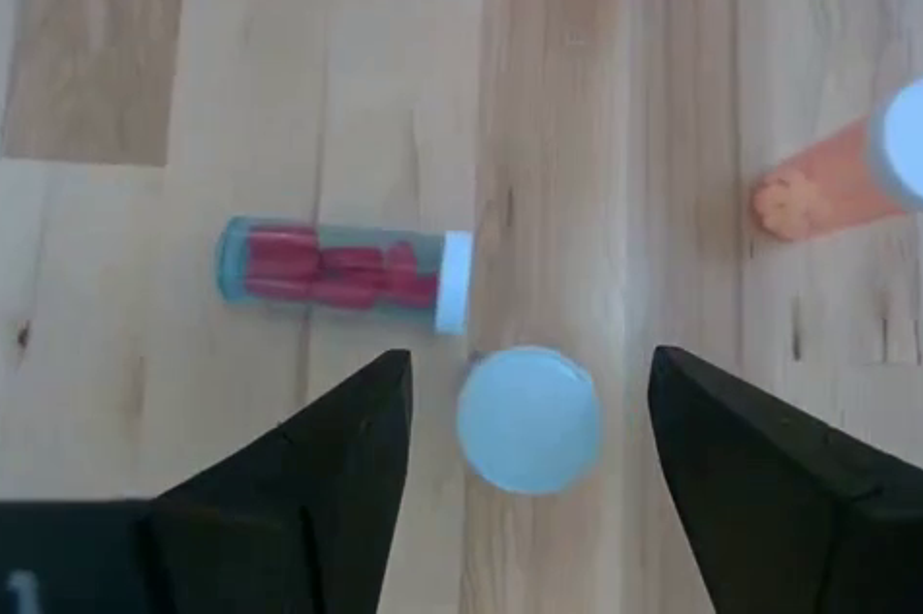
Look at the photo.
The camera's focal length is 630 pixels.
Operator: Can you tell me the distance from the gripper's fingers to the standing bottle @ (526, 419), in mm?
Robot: 9 mm
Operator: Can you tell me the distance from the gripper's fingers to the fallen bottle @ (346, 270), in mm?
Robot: 72 mm
